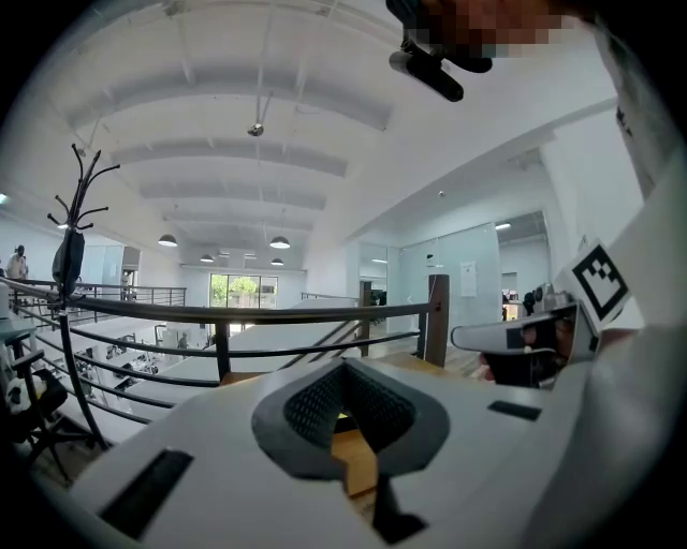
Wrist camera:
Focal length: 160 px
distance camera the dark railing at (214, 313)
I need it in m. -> About 0.69 m
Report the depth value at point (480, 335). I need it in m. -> About 0.13 m
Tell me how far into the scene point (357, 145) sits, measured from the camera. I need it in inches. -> About 106 in
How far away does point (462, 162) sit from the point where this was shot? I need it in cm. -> About 104 cm
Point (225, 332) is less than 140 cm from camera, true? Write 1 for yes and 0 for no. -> 1
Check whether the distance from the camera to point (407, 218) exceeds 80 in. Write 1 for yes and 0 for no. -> 1
